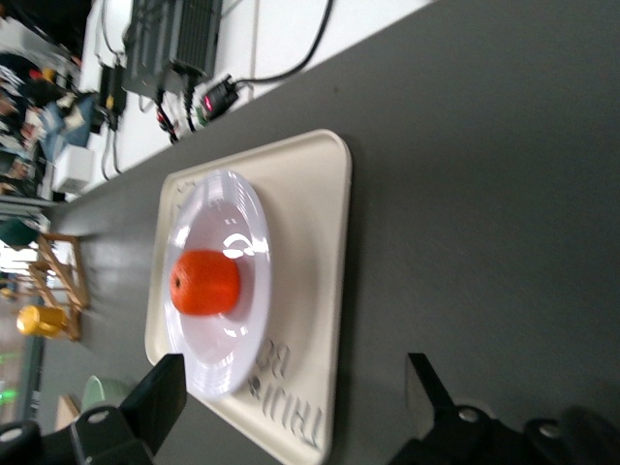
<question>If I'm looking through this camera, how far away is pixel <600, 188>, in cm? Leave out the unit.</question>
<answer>17.2</answer>
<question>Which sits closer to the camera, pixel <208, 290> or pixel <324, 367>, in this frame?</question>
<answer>pixel <324, 367></answer>
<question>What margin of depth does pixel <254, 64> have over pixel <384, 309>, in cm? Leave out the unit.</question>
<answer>18.8</answer>
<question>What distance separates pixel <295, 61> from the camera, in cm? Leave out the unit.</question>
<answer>37.7</answer>
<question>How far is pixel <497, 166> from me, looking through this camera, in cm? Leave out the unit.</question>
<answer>20.8</answer>
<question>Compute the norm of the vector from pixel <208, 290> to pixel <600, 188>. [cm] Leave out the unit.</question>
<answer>30.6</answer>
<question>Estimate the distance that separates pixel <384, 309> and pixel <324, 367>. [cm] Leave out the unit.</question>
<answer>7.1</answer>
